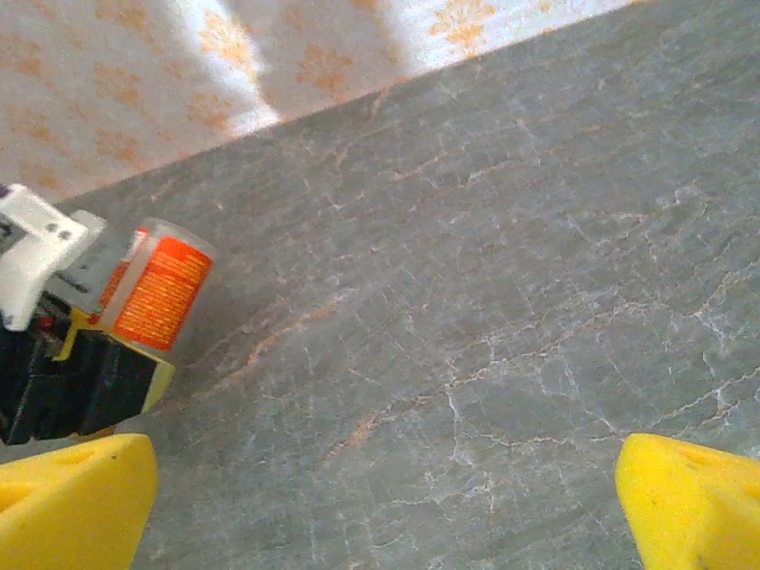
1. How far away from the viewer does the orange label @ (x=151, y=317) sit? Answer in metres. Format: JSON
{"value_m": 0.311}
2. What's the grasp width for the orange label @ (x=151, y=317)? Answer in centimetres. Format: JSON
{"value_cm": 3.7}
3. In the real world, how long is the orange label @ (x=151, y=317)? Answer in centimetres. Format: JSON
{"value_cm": 7.3}
